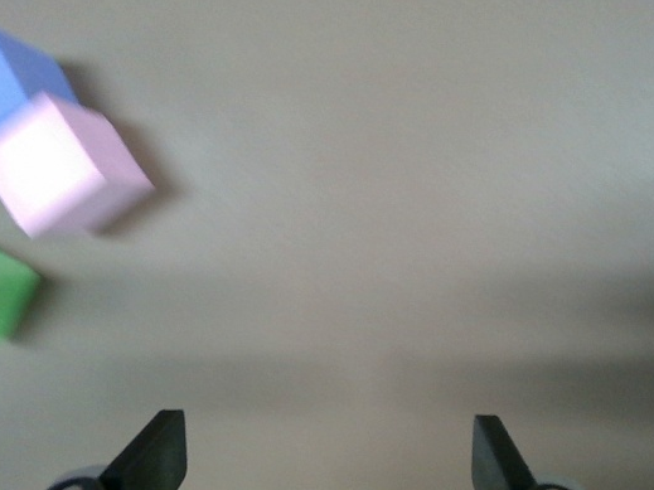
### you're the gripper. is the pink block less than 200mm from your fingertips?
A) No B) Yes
A) No

